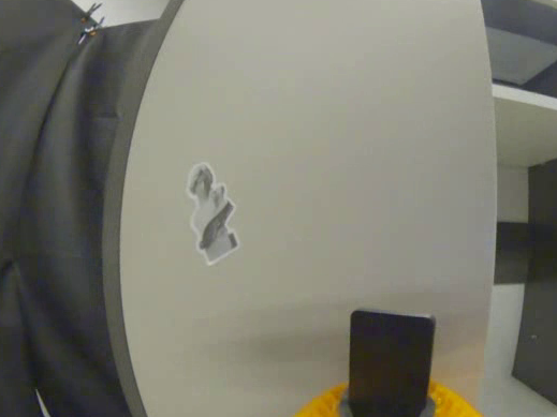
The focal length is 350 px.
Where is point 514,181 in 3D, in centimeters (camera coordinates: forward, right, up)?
(46.9, 38.5, 5.6)

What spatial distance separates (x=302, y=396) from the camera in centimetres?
19.3

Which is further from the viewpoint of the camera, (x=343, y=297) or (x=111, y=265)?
(x=111, y=265)

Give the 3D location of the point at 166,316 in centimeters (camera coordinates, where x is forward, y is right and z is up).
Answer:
(23.2, -8.6, -8.6)

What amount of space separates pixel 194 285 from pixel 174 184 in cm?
7.9

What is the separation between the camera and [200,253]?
22.4 cm

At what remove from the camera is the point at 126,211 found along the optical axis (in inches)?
9.80

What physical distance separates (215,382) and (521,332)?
523mm

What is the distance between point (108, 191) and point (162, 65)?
12.1 centimetres

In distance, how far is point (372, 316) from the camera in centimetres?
13.1

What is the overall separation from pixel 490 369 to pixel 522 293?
169mm

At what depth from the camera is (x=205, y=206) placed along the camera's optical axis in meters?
0.225

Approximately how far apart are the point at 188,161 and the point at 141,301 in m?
0.122

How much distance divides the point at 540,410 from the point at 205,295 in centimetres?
50.6

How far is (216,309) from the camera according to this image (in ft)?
0.716

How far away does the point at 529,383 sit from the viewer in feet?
1.268

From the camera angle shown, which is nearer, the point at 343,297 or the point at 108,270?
the point at 343,297

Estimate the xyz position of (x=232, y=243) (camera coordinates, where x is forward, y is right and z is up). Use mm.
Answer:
(216, -30, -25)

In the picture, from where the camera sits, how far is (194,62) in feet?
0.800

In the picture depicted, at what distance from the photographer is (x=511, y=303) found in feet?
1.500
